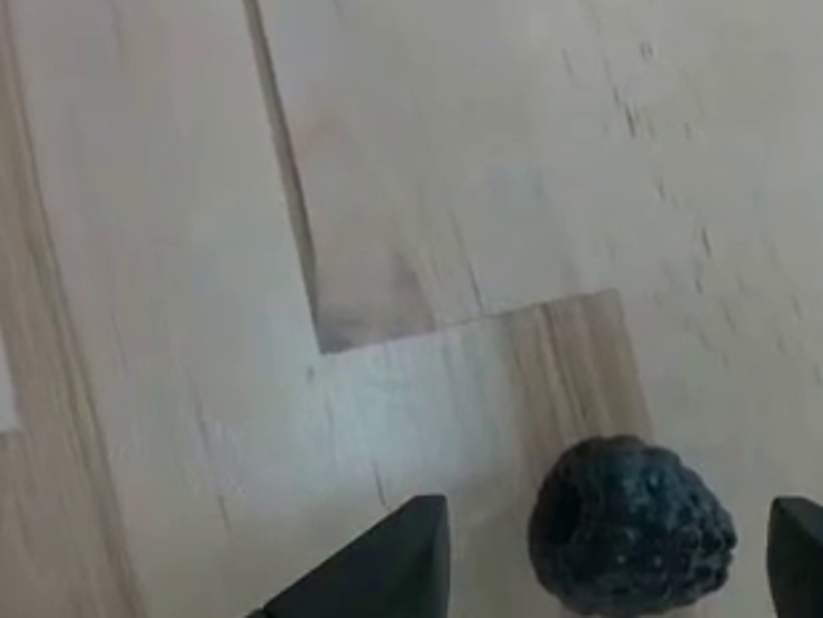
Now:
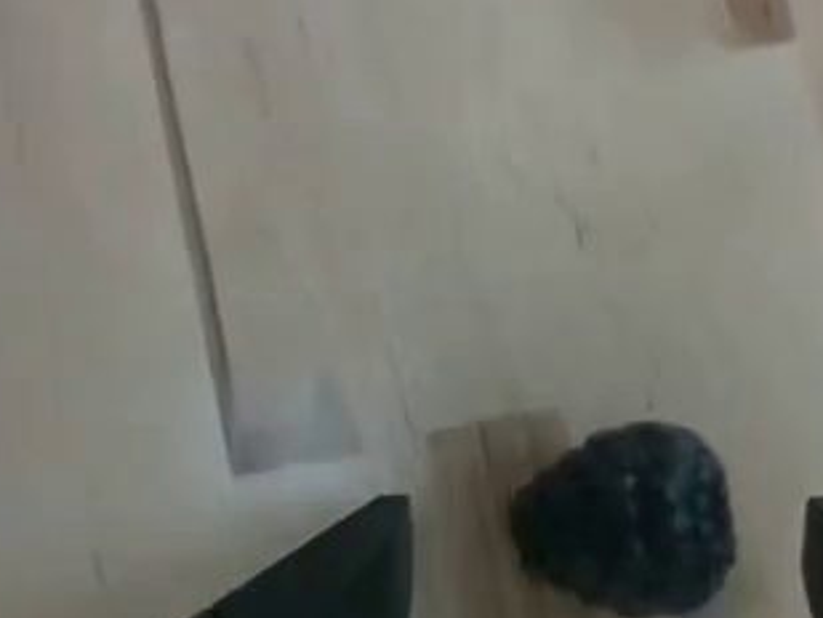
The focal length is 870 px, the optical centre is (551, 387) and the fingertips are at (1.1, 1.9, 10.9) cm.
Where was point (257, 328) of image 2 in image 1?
[338, 218]
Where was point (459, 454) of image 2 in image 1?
[525, 335]
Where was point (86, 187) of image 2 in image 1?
[185, 99]
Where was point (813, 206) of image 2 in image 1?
out of view
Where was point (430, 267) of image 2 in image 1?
[494, 159]
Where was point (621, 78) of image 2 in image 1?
out of view
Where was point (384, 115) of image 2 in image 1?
[450, 20]
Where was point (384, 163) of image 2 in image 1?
[450, 64]
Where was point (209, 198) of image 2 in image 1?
[293, 103]
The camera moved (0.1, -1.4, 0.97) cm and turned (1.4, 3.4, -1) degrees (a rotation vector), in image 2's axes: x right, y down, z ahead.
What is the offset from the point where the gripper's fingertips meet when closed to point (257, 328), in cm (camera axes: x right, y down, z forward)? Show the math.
Match in image 1: (338, 218)
Lens distortion: small
Without the rotation = (338, 218) rotated by (-1.4, -3.4, 1) degrees = (286, 233)
Shift in y = 233 − 328 = -95 px
Pixels from centre = 233 − 387 = -154 px
Depth = (focal length × move down − pixels from centre × move ahead) ÷ shift = (870 × (-1.4) − (-154) × 0.97) ÷ (-95) = (-1218 − (-149.38)) ÷ (-95) = -1068.62 ÷ (-95) = 11.2 cm
Right of the camera = (x − centre x) × depth ÷ focal length = (257 − 551) × 11.2 ÷ 870 = -3.8 cm
Down from the camera = (y − centre y) × depth ÷ focal length = (328 − 387) × 11.2 ÷ 870 = -0.8 cm
From the fingertips = (right, down, depth) − fingertips = (-3.8, -0.8, 11.2) − (1.1, 1.9, 10.9) = (-4.9, -2.7, 0.3) cm
Between the fingers? no
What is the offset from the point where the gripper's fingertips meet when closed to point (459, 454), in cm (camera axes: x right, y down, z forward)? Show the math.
Match in image 1: (525, 335)
Lens distortion: small
Without the rotation = (525, 335) rotated by (-1.4, -3.4, 1) degrees = (474, 355)
Shift in y = 355 − 454 = -99 px
Pixels from centre = 355 − 387 = -32 px
Depth = (focal length × move down − pixels from centre × move ahead) ÷ shift = (870 × (-1.4) − (-32) × 0.97) ÷ (-99) = (-1218 − (-31.04)) ÷ (-99) = -1186.96 ÷ (-99) = 12.0 cm
Right of the camera = (x − centre x) × depth ÷ focal length = (459 − 551) × 12.0 ÷ 870 = -1.3 cm
Down from the camera = (y − centre y) × depth ÷ focal length = (454 − 387) × 12.0 ÷ 870 = 0.9 cm
From the fingertips = (right, down, depth) − fingertips = (-1.3, 0.9, 12.0) − (1.1, 1.9, 10.9) = (-2.4, -1.0, 1.1) cm
Between the fingers? maybe
